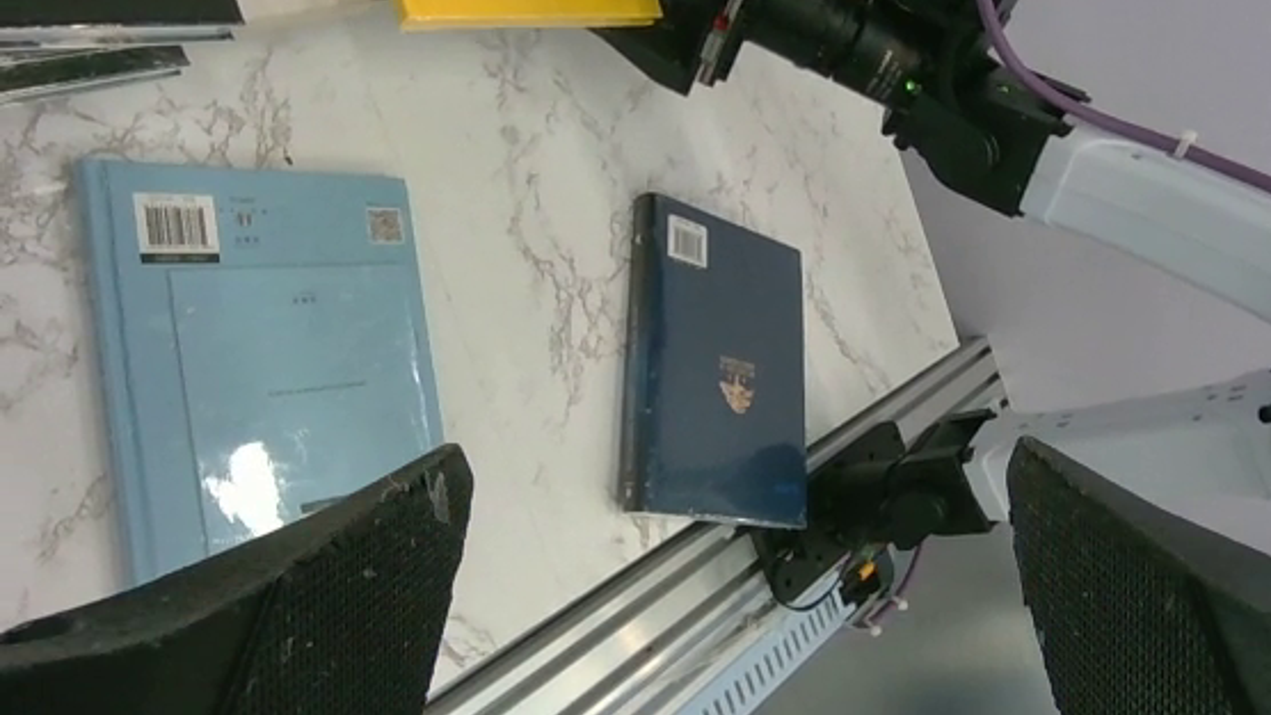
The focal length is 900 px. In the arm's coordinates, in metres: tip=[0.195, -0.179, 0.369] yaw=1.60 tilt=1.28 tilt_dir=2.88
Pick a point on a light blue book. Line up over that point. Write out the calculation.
Light blue book: at (261, 318)
Where the gripper would land: (184, 546)
Gap right in the picture ≈ 0.013 m
Gap up in the picture ≈ 0.107 m
Picture right, in the arm's axes = (cos(yaw), sin(yaw)) = (cos(1.60), sin(1.60)) = (-0.029, 1.000)
Picture up, in the arm's axes = (-sin(yaw), cos(yaw)) = (-1.000, -0.029)
Move = gap right · picture right + gap up · picture up = 0.013 · (-0.029, 1.000) + 0.107 · (-1.000, -0.029) = (-0.107, 0.010) m
Target = tip + move = (0.195, -0.179) + (-0.107, 0.010) = (0.088, -0.169) m
Length of the move = √((-0.107)² + 0.010²) = 0.107 m
Lined up to begin with (within 0.02 m)? 0.107 ≥ 0.02, so no
